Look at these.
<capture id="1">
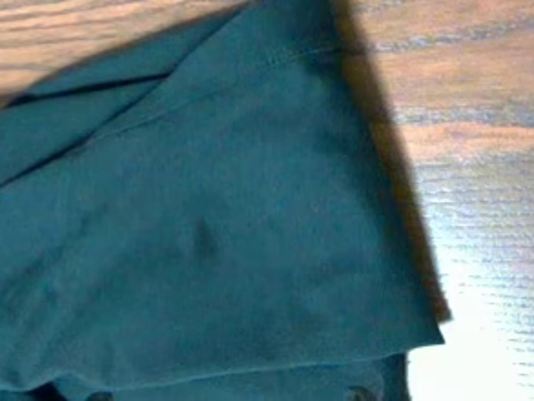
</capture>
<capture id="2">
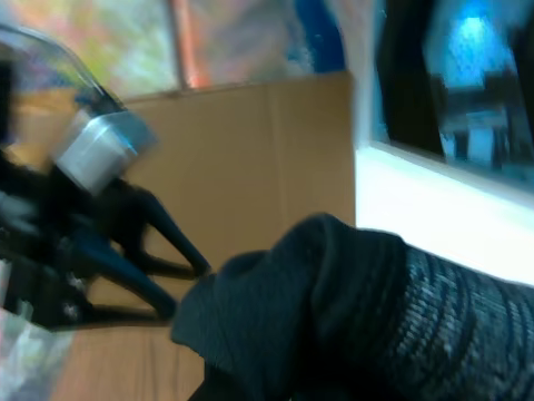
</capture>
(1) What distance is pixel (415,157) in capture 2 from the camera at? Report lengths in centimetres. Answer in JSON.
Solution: {"value_cm": 78.9}
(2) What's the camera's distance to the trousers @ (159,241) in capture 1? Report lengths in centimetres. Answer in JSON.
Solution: {"value_cm": 28.2}
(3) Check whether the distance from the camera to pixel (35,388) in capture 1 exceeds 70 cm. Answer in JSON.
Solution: {"value": false}
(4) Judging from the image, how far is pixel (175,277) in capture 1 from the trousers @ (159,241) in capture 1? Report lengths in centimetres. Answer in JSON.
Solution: {"value_cm": 1.9}
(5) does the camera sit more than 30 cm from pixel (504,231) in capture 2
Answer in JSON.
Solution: {"value": true}
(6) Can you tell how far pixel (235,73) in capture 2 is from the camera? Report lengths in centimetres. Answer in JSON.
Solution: {"value_cm": 89.4}
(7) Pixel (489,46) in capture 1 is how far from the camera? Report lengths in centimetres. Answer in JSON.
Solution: {"value_cm": 23.1}
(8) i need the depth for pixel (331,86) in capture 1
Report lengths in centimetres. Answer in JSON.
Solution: {"value_cm": 24.5}
